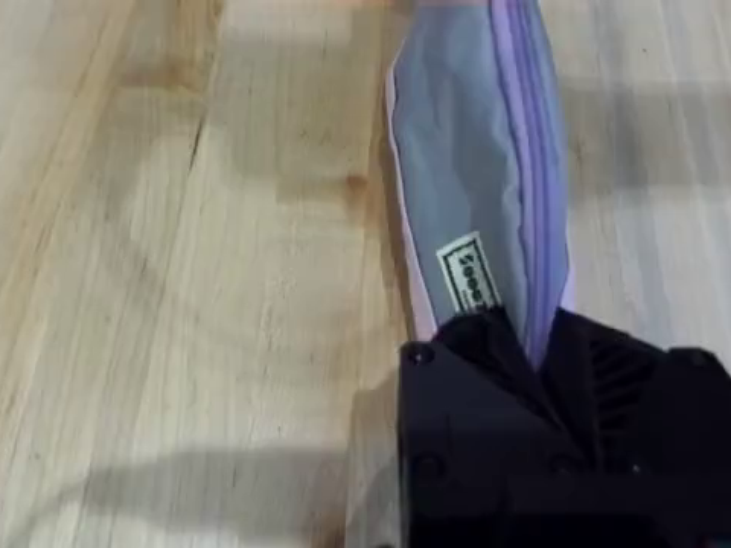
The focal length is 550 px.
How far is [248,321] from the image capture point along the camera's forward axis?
0.259m

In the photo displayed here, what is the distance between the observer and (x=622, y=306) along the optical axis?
0.915 feet

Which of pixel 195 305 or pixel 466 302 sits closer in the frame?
pixel 466 302

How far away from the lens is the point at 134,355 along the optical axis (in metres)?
0.249

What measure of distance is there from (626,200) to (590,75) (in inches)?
3.48

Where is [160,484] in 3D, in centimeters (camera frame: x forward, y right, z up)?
(23.0, -8.4, -8.6)

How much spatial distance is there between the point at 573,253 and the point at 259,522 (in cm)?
20.0

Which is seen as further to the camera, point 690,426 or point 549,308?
point 549,308

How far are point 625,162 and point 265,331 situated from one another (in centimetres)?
22.3

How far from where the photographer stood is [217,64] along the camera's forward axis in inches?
12.40

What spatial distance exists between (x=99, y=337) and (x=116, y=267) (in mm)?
34

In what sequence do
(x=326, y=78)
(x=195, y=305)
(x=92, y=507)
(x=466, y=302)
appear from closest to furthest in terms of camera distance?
(x=466, y=302), (x=92, y=507), (x=195, y=305), (x=326, y=78)

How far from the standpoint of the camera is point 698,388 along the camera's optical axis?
14.4 cm

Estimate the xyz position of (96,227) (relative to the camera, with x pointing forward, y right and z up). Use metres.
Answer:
(0.271, -0.128, 0.022)

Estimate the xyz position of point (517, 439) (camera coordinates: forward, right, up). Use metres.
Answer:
(0.130, 0.036, -0.039)

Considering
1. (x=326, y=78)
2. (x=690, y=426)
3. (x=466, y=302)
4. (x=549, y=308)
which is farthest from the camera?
(x=326, y=78)

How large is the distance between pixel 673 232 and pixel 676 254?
1.4 cm

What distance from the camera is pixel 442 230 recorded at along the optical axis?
207 millimetres

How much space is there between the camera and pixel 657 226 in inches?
11.80

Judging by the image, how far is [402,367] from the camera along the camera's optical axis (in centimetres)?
15.4

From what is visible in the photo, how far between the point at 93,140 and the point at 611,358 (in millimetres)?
264

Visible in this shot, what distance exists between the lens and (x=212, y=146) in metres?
0.294

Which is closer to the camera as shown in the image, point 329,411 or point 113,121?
point 329,411
